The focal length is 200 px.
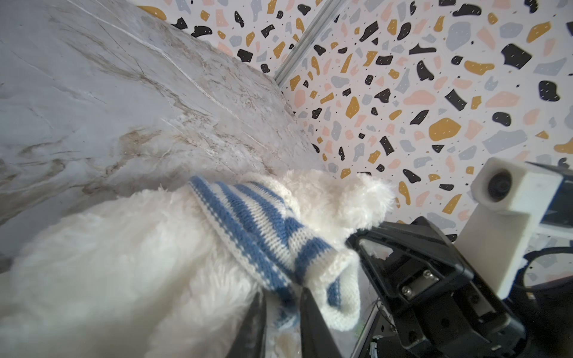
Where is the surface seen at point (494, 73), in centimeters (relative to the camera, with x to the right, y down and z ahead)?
(50.6, -25.8, 47.9)

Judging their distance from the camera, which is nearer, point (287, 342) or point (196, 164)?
point (287, 342)

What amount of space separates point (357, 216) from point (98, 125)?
11.66 inches

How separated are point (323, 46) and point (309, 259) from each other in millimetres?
778

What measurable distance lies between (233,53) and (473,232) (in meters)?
0.695

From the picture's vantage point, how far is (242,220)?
0.107 metres

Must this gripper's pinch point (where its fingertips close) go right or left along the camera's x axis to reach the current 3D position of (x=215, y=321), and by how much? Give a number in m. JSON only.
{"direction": "left", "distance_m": 0.028}

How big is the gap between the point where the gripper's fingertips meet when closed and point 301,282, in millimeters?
14

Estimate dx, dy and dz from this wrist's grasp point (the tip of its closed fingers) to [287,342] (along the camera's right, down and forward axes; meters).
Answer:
(0.008, 0.133, 0.162)

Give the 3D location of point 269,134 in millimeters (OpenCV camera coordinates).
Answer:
(-34, -124, 497)

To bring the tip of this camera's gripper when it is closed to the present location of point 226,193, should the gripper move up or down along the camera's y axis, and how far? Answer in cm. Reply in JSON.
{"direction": "up", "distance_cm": 4.8}

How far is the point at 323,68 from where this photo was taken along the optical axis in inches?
27.38

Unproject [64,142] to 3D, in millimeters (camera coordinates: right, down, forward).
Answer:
(-221, -44, 204)

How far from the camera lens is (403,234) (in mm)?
161

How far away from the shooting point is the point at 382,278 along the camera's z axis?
16.7cm

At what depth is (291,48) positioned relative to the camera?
2.328 ft

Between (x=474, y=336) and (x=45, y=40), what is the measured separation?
1.630 ft

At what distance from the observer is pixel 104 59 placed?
11.28 inches

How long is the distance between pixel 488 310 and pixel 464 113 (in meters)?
0.567

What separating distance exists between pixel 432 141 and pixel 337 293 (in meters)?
0.621

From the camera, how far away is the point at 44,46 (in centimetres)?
23.9

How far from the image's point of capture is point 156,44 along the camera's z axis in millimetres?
382

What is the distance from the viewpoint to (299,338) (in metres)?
0.268

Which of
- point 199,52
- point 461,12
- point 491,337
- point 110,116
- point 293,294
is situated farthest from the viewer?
point 461,12

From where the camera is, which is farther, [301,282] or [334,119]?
[334,119]

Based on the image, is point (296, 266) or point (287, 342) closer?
point (296, 266)

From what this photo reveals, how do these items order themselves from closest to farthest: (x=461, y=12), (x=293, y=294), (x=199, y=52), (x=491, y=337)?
(x=293, y=294) < (x=491, y=337) < (x=199, y=52) < (x=461, y=12)
